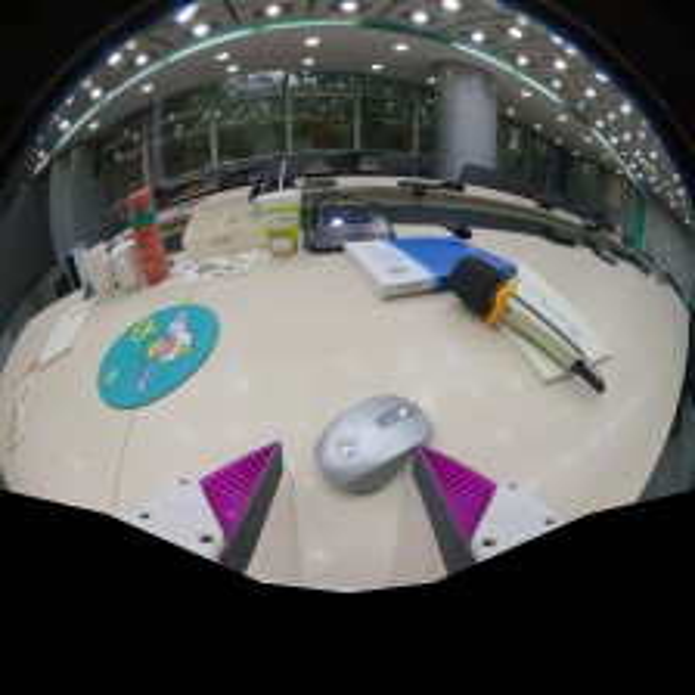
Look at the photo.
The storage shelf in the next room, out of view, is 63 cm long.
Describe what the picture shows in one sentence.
A gripper with purple ribbed fingers reaches toward a silver computer mouse on a light wooden table that also holds a round teal mat, a microphone, a book, a red bottle and a cup, in a large room with many ceiling lights.
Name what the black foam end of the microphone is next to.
The blue and white book
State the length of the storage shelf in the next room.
63 cm
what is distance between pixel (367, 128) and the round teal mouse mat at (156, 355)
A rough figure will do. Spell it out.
Two hundred twenty-one inches
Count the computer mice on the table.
One
